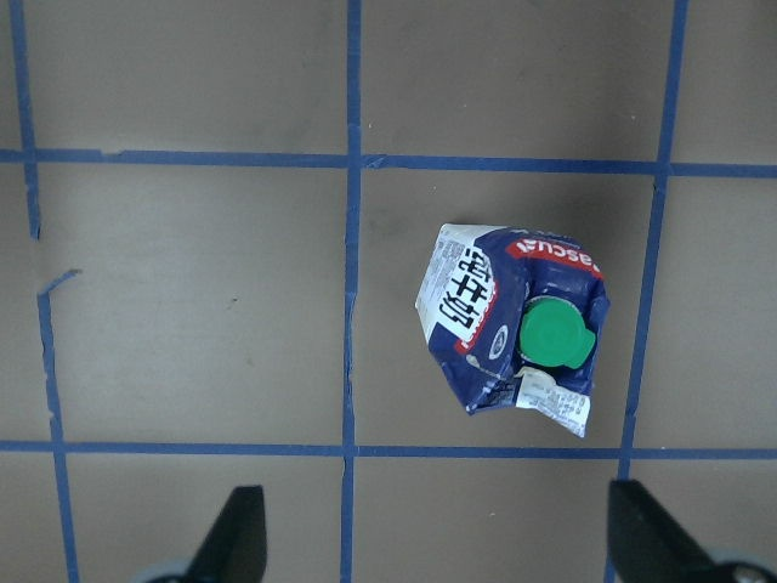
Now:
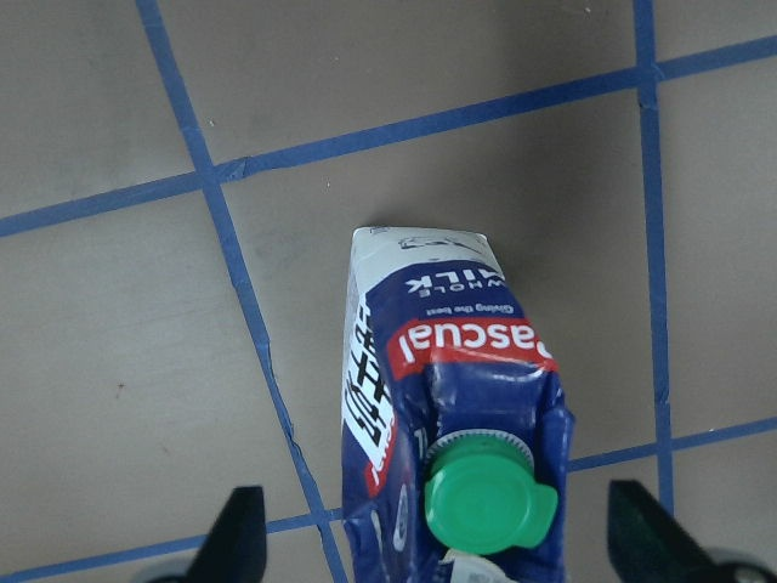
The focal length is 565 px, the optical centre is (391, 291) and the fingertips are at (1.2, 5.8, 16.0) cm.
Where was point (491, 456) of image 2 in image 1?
[565, 305]
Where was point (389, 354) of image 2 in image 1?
[508, 250]
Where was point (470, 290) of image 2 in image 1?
[554, 237]
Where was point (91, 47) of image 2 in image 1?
[307, 55]
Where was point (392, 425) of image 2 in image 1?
[491, 305]
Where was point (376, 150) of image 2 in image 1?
[474, 172]
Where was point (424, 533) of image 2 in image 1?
[516, 345]
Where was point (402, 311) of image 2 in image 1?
[514, 237]
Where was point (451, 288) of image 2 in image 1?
[541, 234]
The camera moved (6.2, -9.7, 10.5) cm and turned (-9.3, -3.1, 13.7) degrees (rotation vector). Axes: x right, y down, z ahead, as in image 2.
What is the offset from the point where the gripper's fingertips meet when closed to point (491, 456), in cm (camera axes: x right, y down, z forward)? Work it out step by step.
Same point in image 1: (565, 305)
Lens distortion: small
Corrected for the turn = (565, 305) rotated by (9.3, 3.1, -13.7) degrees = (589, 166)
Disparity in y = 166 - 456 = -290 px
Pixels from centre = 166 - 291 = -125 px
Depth = (focal length * move down - pixels from centre * move ahead) / disparity = (565 * (-9.7) - (-125) * 10.5) / (-290) = (-5480.5 - (-1312.5)) / (-290) = -4168 / (-290) = 14.4 cm
Right of the camera = (x - centre x) * depth / focal length = (491 - 391) * 14.4 / 565 = 2.5 cm
Down from the camera = (y - centre y) * depth / focal length = (456 - 291) * 14.4 / 565 = 4.2 cm
Offset = (right, down, depth) - fingertips = (2.5, 4.2, 14.4) - (1.2, 5.8, 16.0) = (1.3, -1.6, -1.6) cm
Would closing now pinch that exact spot? maybe
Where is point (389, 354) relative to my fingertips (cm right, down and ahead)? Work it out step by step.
Same point in image 1: (508, 250)
Lens distortion: small
Corrected for the turn = (508, 250) rotated by (9.3, 3.1, -13.7) degrees = (519, 124)
Disparity in y = 124 - 354 = -230 px
Pixels from centre = 124 - 291 = -167 px
Depth = (focal length * move down - pixels from centre * move ahead) / disparity = (565 * (-9.7) - (-167) * 10.5) / (-230) = (-5480.5 - (-1753.5)) / (-230) = -3727 / (-230) = 16.2 cm
Right of the camera = (x - centre x) * depth / focal length = (389 - 391) * 16.2 / 565 = -0.1 cm
Down from the camera = (y - centre y) * depth / focal length = (354 - 291) * 16.2 / 565 = 1.8 cm
Offset = (right, down, depth) - fingertips = (-0.1, 1.8, 16.2) - (1.2, 5.8, 16.0) = (-1.3, -4.0, 0.2) cm
Would closing now pinch that exact spot? no
